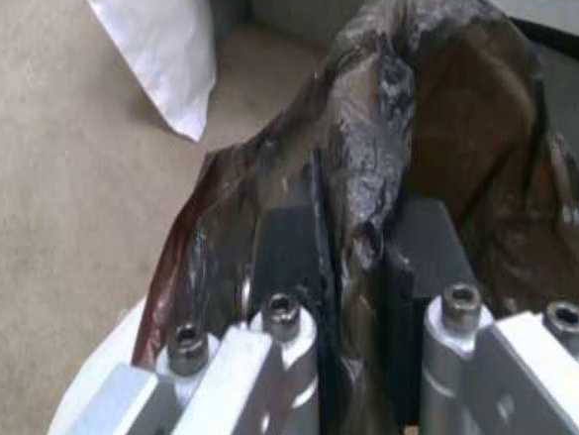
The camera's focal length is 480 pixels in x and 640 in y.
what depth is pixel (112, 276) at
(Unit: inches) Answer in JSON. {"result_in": 26.5}
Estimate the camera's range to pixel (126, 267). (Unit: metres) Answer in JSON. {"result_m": 0.683}
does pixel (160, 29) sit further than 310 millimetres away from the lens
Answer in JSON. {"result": true}
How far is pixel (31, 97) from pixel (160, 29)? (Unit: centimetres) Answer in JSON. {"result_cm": 26.8}
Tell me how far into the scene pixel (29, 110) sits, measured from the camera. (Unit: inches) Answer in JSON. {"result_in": 32.8}
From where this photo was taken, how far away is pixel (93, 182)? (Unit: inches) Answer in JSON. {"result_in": 29.7}
